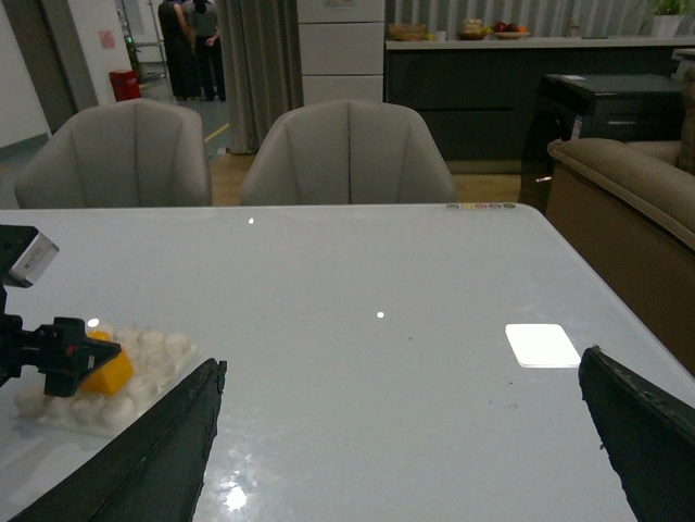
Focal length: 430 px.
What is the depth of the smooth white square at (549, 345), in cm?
51.6
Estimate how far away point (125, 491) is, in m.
0.065
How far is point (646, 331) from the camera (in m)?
0.526
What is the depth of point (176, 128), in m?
1.019
